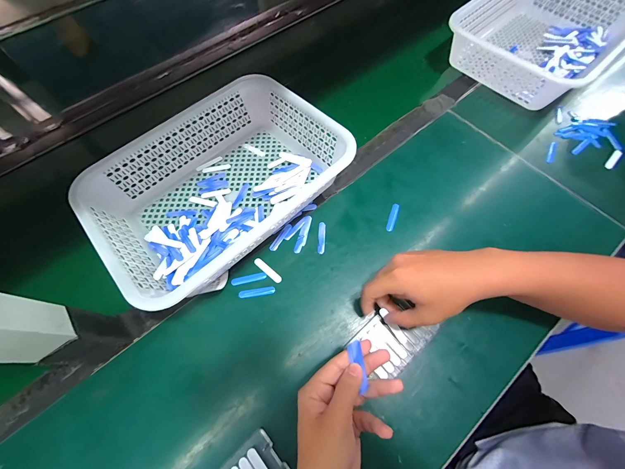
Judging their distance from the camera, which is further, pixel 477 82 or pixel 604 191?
pixel 477 82

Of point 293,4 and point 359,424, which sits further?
point 293,4

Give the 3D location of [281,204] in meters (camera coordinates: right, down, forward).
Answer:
(-0.051, -0.049, 0.433)

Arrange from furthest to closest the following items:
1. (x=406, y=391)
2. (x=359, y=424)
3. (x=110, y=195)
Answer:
(x=110, y=195) > (x=406, y=391) > (x=359, y=424)

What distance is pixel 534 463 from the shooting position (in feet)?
1.016

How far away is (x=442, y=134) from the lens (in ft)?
1.615

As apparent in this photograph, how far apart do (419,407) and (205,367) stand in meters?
0.271

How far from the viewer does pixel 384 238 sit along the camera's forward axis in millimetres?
408

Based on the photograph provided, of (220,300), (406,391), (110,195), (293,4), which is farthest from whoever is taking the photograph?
(293,4)

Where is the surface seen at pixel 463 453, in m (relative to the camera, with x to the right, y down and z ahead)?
(0.211, 0.305, 0.367)

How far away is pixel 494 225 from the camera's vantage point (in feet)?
1.382

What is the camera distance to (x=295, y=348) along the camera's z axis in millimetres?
347

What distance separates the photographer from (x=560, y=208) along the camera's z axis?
42.6 cm

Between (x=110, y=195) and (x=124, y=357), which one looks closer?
(x=124, y=357)

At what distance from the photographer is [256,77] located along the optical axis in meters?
0.451

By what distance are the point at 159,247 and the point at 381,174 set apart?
1.245ft

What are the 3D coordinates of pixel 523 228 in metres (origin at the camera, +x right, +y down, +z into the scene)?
(0.332, -0.009, 0.414)

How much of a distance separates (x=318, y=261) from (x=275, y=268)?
0.209 ft

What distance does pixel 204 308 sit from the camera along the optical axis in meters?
0.372

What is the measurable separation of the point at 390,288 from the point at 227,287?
0.225m

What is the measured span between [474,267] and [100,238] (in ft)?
1.476

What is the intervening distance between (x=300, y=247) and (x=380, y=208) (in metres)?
0.147

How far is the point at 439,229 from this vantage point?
41.6 cm
